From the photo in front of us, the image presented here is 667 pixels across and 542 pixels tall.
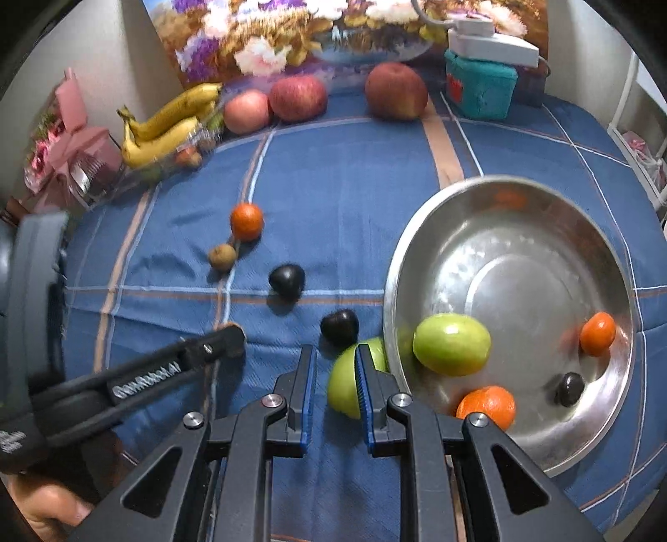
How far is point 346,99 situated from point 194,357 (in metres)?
0.368

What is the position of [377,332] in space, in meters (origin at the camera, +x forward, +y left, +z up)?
(0.178, -0.032, -0.032)

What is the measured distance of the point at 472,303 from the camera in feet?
0.560

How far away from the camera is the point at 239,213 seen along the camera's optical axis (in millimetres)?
210

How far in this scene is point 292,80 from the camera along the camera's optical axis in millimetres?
249

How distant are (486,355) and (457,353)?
0.021 metres

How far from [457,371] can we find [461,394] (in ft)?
0.104

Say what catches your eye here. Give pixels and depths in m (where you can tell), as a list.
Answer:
- green apple [344, 385]: 0.129 m
- loose orange [245, 221]: 0.210 m
- steel bowl [542, 199]: 0.158 m
- dark plum [570, 388]

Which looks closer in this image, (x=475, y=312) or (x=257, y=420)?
(x=257, y=420)

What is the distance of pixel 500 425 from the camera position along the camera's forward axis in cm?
10.9

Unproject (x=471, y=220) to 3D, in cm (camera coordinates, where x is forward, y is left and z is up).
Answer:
(18.3, -11.4, 5.4)

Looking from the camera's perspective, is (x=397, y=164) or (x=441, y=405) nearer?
(x=441, y=405)

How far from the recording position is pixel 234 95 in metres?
0.299

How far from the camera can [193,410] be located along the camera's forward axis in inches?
7.28

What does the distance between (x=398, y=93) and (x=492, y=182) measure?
0.148 meters

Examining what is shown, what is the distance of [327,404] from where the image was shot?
0.549ft

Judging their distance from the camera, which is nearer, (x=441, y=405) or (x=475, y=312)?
(x=441, y=405)

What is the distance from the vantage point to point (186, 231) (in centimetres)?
26.1
